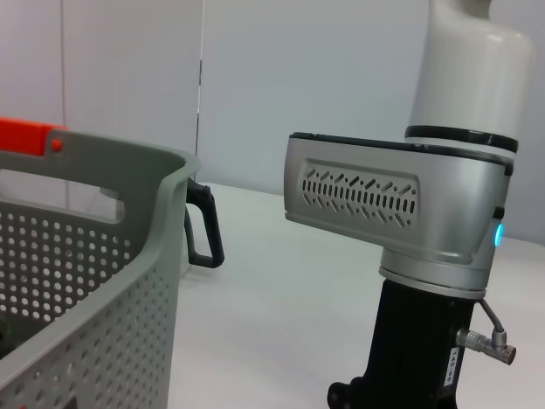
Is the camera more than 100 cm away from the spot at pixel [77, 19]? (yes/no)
No
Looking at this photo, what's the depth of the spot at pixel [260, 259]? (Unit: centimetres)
66.5 cm
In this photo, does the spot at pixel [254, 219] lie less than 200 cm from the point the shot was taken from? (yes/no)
Yes
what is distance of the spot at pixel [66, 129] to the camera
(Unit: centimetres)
38.4 cm
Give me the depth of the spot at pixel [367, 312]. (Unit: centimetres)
57.3 cm
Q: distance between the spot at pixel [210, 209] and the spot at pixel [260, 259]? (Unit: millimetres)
133 mm
